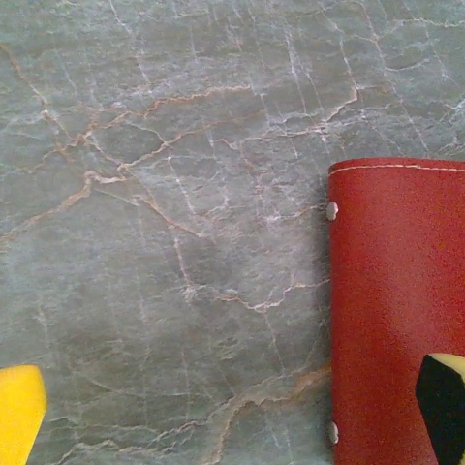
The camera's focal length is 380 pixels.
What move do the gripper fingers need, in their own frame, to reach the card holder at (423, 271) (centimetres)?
right: 6.0; up: 1.0; forward: 3.2

